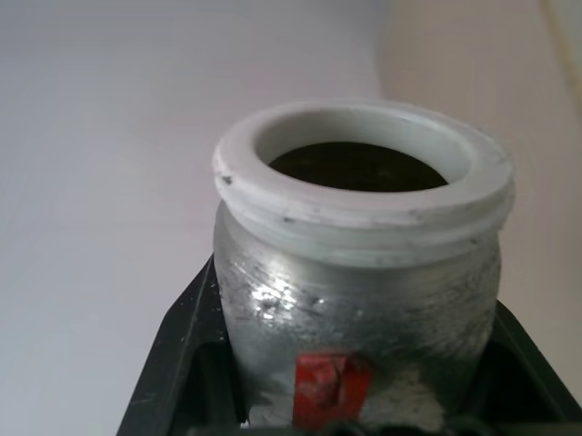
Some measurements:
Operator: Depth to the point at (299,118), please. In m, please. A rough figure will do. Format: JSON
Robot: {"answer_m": 0.06}
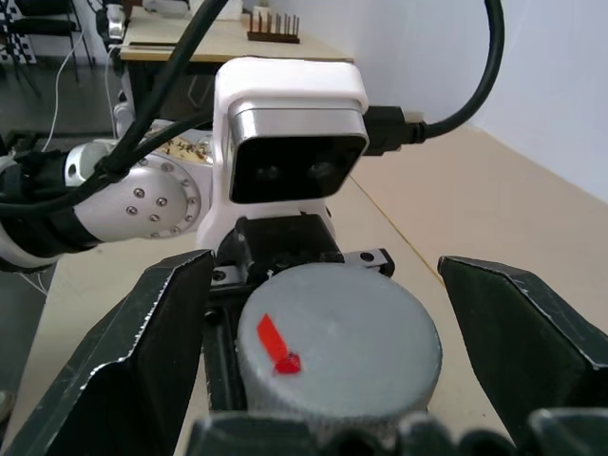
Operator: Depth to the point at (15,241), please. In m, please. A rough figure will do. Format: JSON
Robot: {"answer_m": 0.22}
